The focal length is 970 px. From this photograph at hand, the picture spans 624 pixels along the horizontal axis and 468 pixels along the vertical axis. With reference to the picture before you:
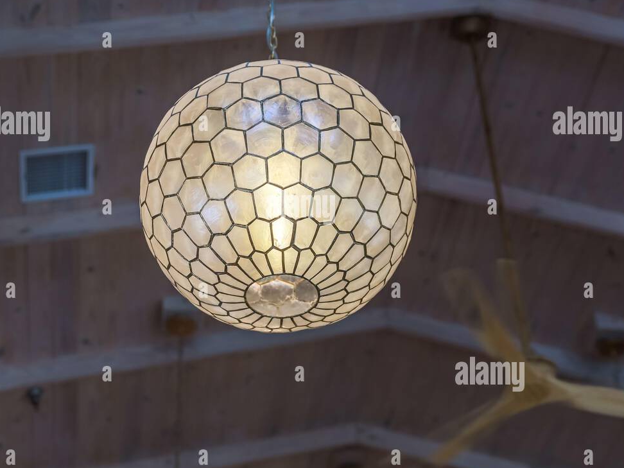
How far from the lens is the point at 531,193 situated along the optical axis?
185 inches

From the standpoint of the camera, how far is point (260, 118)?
5.53 feet

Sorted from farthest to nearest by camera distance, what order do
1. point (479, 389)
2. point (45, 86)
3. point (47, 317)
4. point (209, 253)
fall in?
1. point (479, 389)
2. point (47, 317)
3. point (45, 86)
4. point (209, 253)

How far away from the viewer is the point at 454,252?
5.12 m

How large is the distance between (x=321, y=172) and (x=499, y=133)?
303 cm

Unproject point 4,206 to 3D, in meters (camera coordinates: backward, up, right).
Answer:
(-4.26, 0.12, -1.35)

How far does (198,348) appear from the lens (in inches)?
208

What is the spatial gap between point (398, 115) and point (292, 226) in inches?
117

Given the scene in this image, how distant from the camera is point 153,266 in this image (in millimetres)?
4838

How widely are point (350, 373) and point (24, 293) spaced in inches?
80.3

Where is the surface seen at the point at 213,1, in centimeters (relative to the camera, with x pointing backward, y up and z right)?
(-387, 92, -39)

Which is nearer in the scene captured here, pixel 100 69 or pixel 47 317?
pixel 100 69

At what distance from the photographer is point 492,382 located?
5682 mm

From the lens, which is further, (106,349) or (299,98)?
(106,349)

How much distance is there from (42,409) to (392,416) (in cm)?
210

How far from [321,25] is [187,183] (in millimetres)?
2375

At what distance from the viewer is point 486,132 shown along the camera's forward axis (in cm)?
428

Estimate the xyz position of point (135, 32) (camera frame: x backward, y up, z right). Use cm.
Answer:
(-380, 79, -69)

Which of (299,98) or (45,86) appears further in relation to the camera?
(45,86)

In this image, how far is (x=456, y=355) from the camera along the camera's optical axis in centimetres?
557

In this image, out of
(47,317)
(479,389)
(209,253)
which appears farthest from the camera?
(479,389)

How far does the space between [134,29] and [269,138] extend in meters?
2.31

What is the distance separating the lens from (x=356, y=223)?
1695mm
